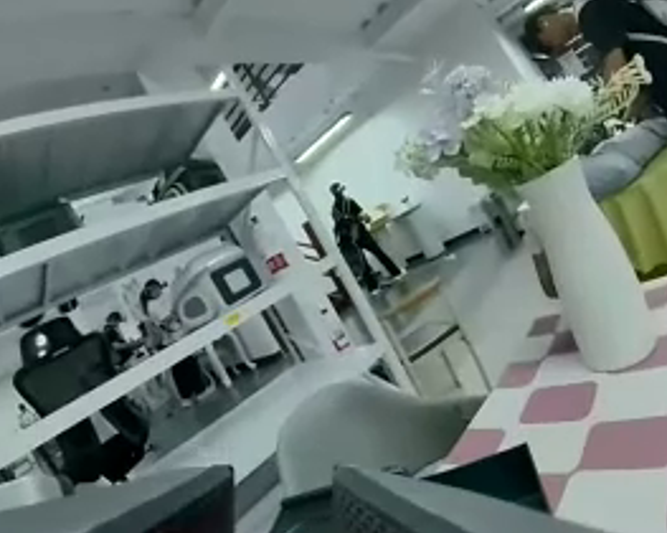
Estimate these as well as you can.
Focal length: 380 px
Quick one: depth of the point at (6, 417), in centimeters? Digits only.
483.7
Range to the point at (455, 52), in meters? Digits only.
4.337
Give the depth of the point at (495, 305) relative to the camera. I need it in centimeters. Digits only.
312.3
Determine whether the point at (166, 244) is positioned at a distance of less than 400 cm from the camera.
yes
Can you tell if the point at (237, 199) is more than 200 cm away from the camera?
no
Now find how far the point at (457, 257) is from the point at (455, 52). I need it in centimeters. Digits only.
255.3
